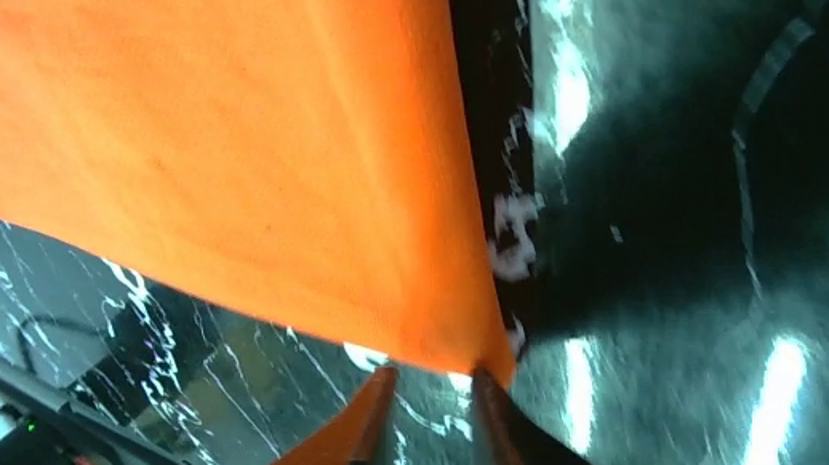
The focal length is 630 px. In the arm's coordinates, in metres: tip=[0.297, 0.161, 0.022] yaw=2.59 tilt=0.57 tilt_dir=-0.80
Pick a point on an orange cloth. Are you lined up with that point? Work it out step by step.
Orange cloth: pixel (205, 98)
Going straight down, the gripper lands at: (445, 365)
Error right in the image ≈ -0.056 m
Error up in the image ≈ 0.057 m
Image right, in the arm's axes = (cos(yaw), sin(yaw)) = (cos(2.59), sin(2.59)) = (-0.852, 0.524)
Image up, in the arm's axes = (-sin(yaw), cos(yaw)) = (-0.524, -0.852)
Move = error right × image right + error up × image up = -0.056 × (-0.852, 0.524) + 0.057 × (-0.524, -0.852) = (0.018, -0.078) m
New position = tip + move = (0.297, 0.161) + (0.018, -0.078) = (0.315, 0.083) m
Length of the move = √(0.018² + (-0.078)²) = 0.080 m
Lined up (within 0.02 m)? 0.080 ≥ 0.02, so no
